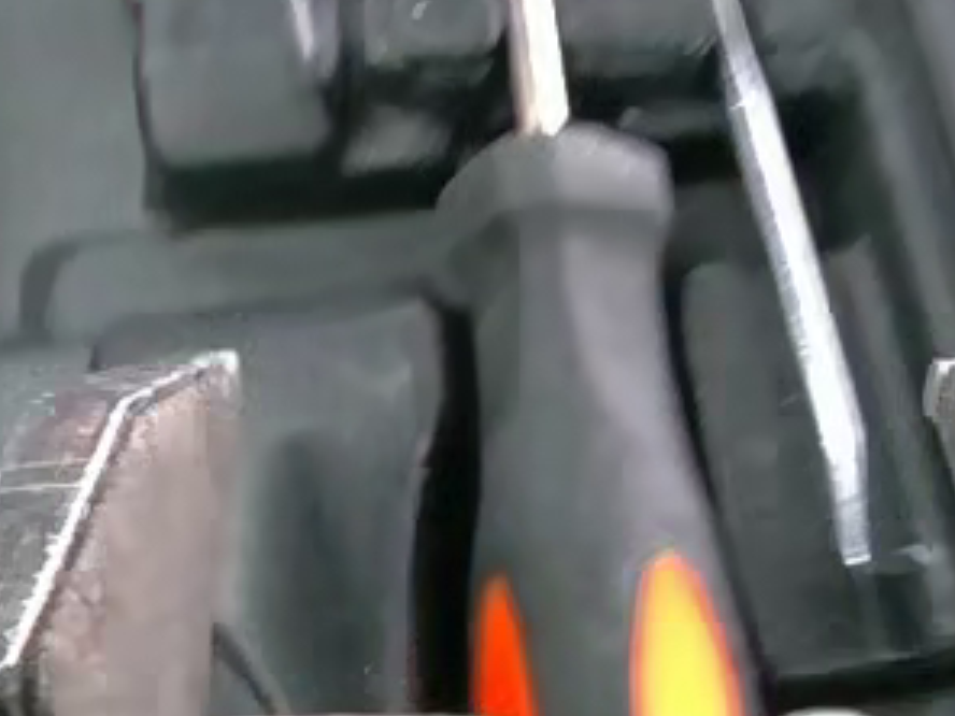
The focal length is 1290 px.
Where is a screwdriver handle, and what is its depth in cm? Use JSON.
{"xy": [608, 656], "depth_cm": 10.7}
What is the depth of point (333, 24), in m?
0.141
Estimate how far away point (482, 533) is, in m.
0.120
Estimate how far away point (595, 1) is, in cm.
14.1
